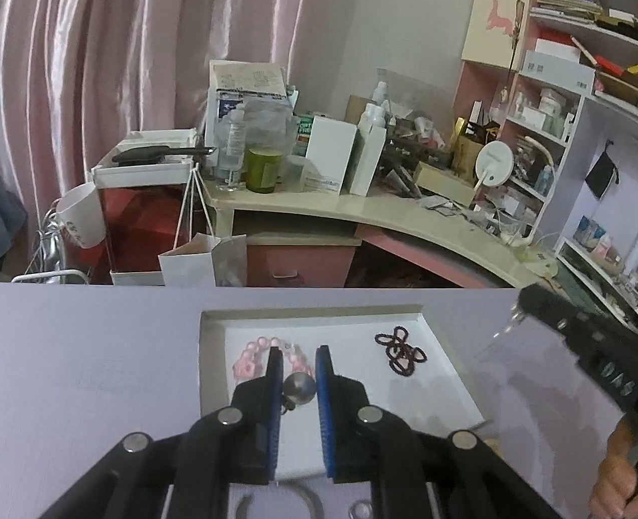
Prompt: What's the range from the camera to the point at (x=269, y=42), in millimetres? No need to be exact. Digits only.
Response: 792

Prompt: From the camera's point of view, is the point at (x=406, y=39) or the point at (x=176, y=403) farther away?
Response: point at (x=406, y=39)

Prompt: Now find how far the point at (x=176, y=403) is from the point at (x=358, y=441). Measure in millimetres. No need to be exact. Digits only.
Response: 251

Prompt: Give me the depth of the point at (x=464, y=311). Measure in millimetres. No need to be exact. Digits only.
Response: 481

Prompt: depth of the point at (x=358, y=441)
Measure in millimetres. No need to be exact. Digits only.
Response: 65

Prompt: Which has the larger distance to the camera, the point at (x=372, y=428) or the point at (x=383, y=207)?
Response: point at (x=383, y=207)

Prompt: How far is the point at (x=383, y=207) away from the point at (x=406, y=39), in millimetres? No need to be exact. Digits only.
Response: 702

